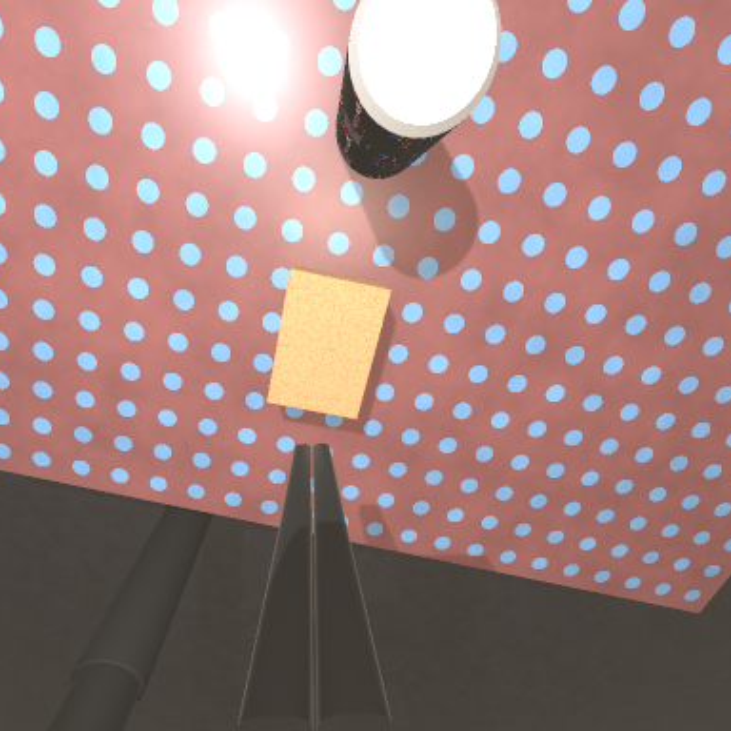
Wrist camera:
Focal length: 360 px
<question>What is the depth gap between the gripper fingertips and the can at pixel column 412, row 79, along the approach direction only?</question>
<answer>Around 6.4 centimeters</answer>
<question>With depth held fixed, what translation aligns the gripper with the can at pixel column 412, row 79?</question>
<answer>Right by 4.4 centimeters, up by 14.6 centimeters</answer>
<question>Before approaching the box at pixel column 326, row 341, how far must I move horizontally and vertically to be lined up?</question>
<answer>Right by 1.1 centimeters, up by 0.7 centimeters</answer>
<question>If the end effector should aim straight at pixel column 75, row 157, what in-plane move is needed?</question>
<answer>Left by 17.8 centimeters, up by 13.8 centimeters</answer>
